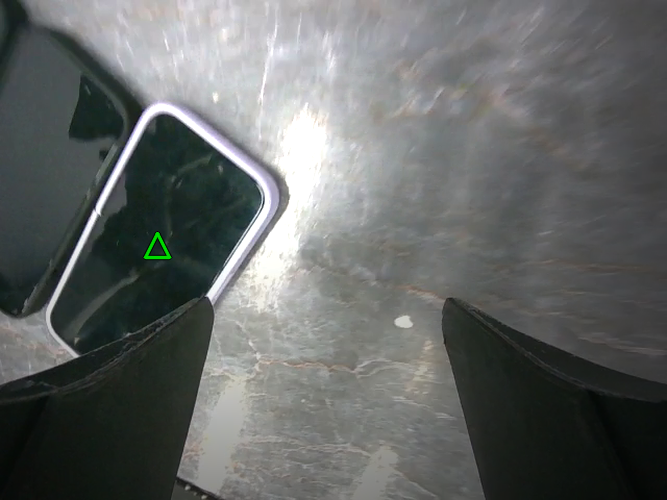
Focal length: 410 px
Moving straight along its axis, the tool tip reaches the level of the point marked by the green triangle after 5.1 centimetres.
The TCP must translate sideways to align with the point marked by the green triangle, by 8.3 centimetres to the left.
